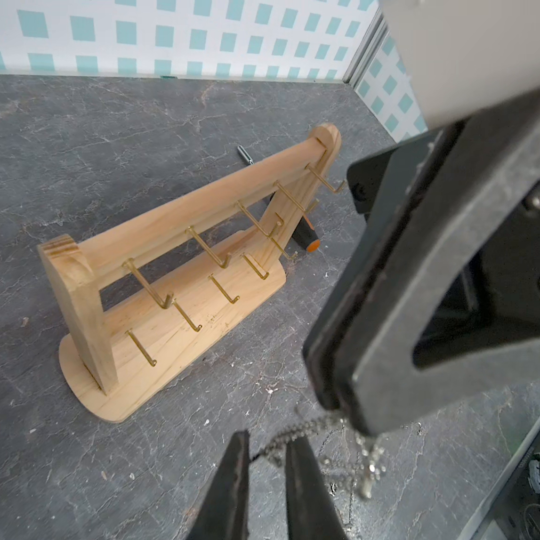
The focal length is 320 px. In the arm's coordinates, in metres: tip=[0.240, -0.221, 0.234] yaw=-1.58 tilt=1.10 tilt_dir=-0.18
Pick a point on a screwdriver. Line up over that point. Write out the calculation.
Screwdriver: at (305, 236)
Going straight down, the gripper lands at: (267, 452)
Error right in the picture ≈ 0.121 m
Error up in the picture ≈ 0.270 m
Picture right, in the arm's axes = (cos(yaw), sin(yaw)) = (cos(-1.58), sin(-1.58)) = (-0.009, -1.000)
Picture up, in the arm's axes = (-sin(yaw), cos(yaw)) = (1.000, -0.009)
Move = error right × picture right + error up × picture up = 0.121 × (-0.009, -1.000) + 0.270 × (1.000, -0.009) = (0.269, -0.123) m
Goal = tip + move = (0.240, -0.221) + (0.269, -0.123) = (0.509, -0.344) m
Length of the move = √(0.269² + (-0.123)²) = 0.296 m
Lined up already (within 0.02 m)? 0.296 ≥ 0.02, so no
